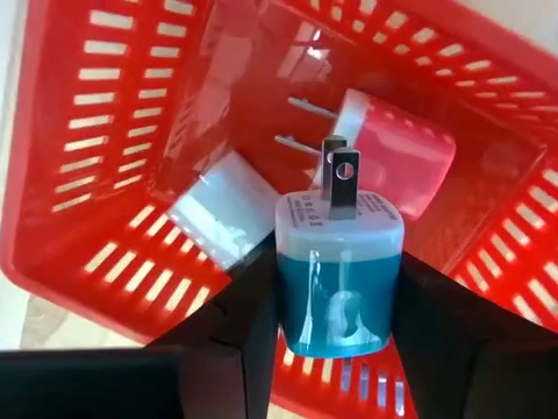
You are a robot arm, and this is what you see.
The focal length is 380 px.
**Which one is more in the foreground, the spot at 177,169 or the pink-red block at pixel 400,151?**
pink-red block at pixel 400,151

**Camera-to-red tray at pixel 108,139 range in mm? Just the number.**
121

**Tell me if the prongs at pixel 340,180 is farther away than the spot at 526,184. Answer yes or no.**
no

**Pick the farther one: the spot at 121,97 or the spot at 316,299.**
spot at 121,97

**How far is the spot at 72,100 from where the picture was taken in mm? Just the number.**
101

